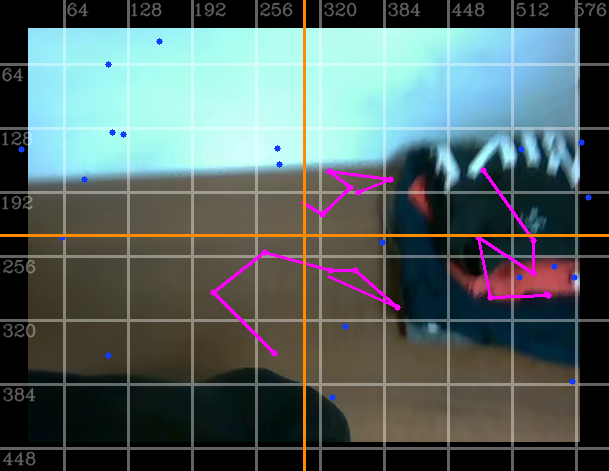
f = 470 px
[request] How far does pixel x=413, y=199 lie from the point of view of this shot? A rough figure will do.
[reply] About 70 cm
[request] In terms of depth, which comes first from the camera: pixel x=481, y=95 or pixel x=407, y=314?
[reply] Pixel x=407, y=314
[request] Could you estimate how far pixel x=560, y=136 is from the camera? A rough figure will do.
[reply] About 66 cm
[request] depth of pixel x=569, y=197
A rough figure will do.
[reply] About 60 cm
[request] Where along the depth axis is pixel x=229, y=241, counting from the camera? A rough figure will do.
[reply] About 75 cm
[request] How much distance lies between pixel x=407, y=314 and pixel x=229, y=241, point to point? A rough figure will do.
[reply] About 30 cm
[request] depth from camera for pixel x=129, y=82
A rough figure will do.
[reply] About 70 cm
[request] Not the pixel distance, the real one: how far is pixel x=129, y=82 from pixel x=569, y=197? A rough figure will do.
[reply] About 62 cm
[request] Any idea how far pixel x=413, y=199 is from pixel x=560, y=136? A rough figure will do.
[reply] About 20 cm
